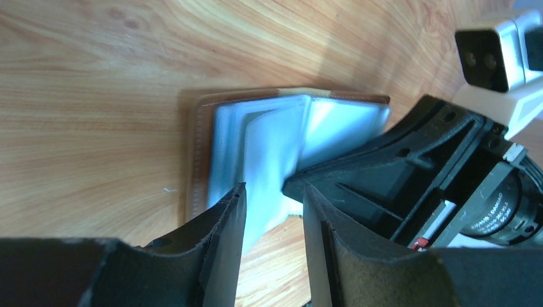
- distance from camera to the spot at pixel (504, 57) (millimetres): 156
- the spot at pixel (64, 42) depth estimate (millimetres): 85
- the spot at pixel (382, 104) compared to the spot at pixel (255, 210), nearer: spot at pixel (255, 210)
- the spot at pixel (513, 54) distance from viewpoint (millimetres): 154
